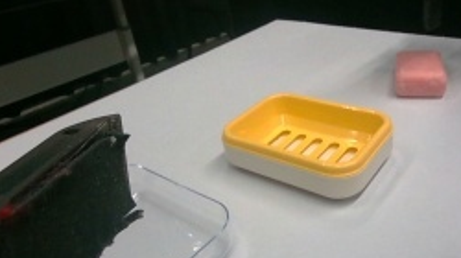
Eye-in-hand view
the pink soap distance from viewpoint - 43.0 centimeters
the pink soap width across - 5.1 centimeters
